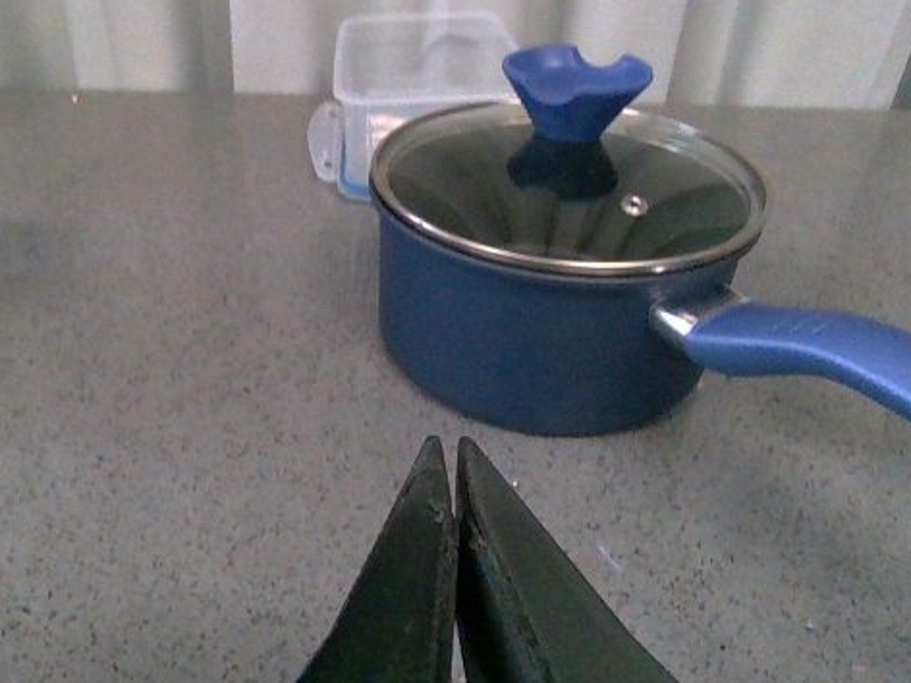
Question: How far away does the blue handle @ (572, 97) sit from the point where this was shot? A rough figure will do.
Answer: approx. 300 mm

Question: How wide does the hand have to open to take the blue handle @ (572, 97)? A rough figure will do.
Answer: approx. 46 mm

